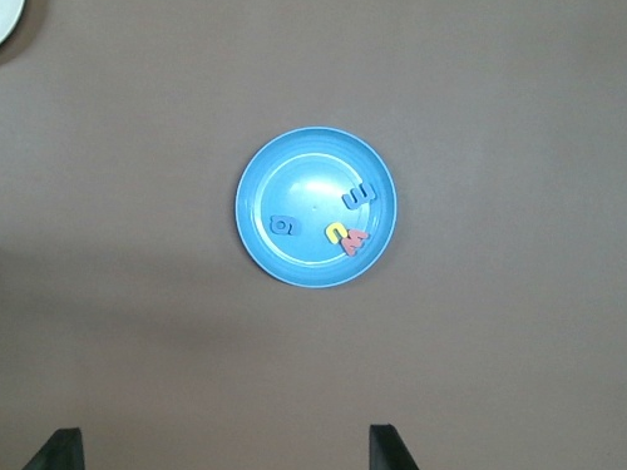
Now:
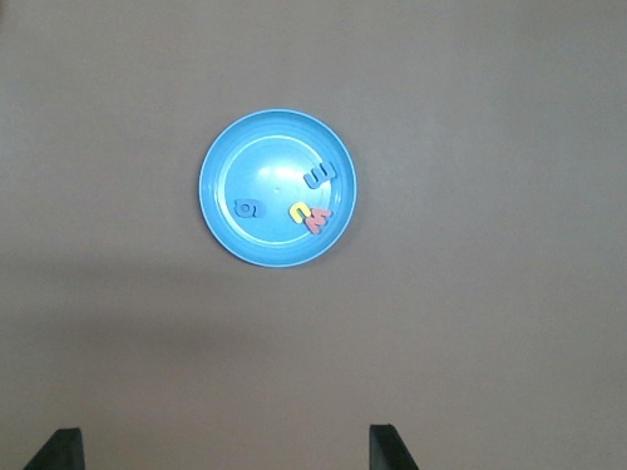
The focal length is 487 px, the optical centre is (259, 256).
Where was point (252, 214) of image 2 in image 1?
[288, 232]
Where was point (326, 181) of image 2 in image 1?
[365, 202]
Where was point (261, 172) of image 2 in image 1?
[299, 189]
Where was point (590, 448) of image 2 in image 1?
out of view
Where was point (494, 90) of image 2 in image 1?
[544, 119]
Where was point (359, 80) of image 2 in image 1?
[405, 102]
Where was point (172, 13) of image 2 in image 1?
[219, 23]
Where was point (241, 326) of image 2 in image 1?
[268, 344]
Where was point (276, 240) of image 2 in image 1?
[310, 259]
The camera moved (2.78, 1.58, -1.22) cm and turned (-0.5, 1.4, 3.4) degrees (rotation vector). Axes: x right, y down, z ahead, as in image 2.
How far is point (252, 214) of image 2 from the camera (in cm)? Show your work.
Match in image 1: (288, 232)
Lens distortion: small
With the camera's turn undone = (288, 232) rotated by (0.5, -1.4, -3.4) degrees = (274, 226)
Parallax in x = 274 - 252 = 22 px
Pixels from centre = 274 - 259 = 15 px
Depth = (focal length · move right - pixels from centre · move ahead) / parallax = (487 · 2.78 - 15 · (-1.22)) / 22 = (1353.86 - (-18.3)) / 22 = 1372.16 / 22 = 62.4 cm
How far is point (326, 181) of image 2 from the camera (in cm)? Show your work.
Match in image 1: (365, 202)
Lens distortion: small
With the camera's turn undone = (365, 202) rotated by (0.5, -1.4, -3.4) degrees = (349, 192)
Parallax in x = 349 - 326 = 23 px
Pixels from centre = 349 - 259 = 90 px
Depth = (focal length · move right - pixels from centre · move ahead) / parallax = (487 · 2.78 - 90 · (-1.22)) / 23 = (1353.86 - (-109.8)) / 23 = 1463.66 / 23 = 63.6 cm
